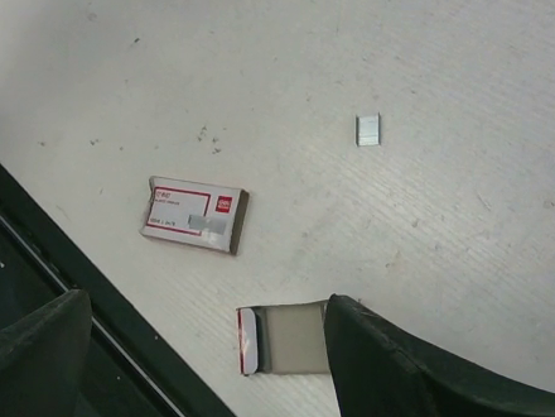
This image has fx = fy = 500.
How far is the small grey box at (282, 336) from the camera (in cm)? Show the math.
Physical size ≈ 3.9 cm
Edge pixels: (281, 304), (284, 374)
Size in the image = √((284 - 281)² + (374 - 304)²) = 70 px
Distance = focal length · physical size / size in the image = 500 · 3.9 / 70 = 27.9 cm
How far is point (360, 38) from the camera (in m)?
0.293
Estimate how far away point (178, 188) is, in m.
0.317
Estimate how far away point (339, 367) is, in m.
0.132
